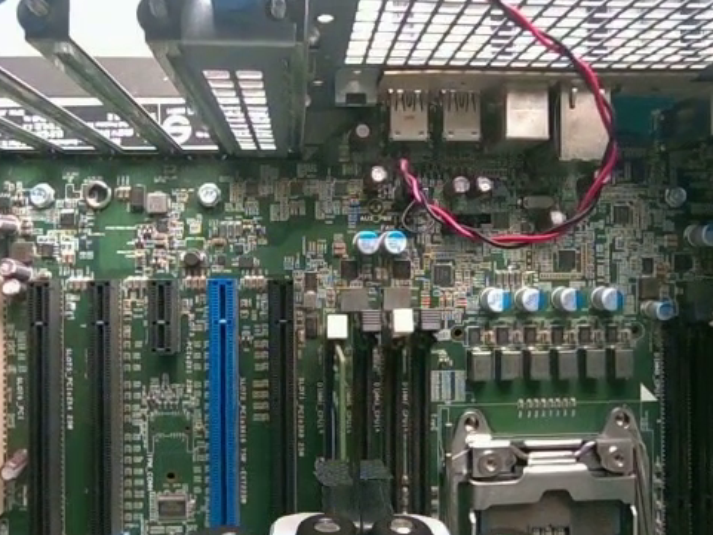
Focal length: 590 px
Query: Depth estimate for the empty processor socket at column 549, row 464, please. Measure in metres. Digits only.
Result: 0.212
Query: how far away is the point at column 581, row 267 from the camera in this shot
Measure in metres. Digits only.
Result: 0.219
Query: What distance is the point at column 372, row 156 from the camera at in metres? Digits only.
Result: 0.211
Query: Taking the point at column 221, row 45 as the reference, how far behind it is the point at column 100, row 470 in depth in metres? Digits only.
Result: 0.098
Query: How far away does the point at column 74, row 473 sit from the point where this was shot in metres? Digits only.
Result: 0.200
